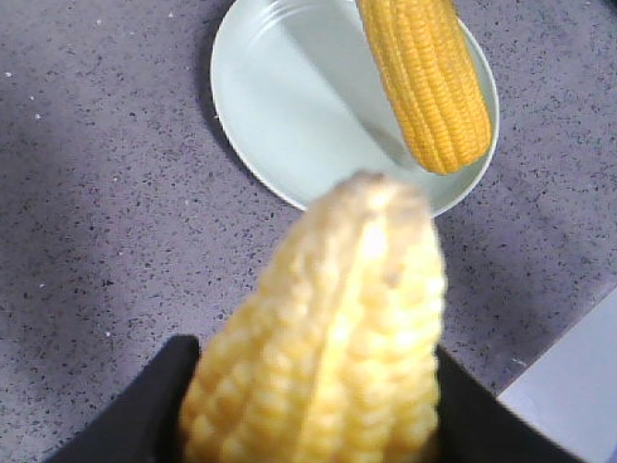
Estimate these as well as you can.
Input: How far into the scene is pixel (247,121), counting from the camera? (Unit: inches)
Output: 15.5 inches.
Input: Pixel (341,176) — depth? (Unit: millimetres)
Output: 406 millimetres.
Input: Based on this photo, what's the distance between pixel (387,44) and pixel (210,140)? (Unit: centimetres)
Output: 12.9 centimetres.
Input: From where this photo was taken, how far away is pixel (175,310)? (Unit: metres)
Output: 0.361 metres.
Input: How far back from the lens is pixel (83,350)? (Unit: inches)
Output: 13.5 inches.
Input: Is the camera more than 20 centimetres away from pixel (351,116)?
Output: Yes.
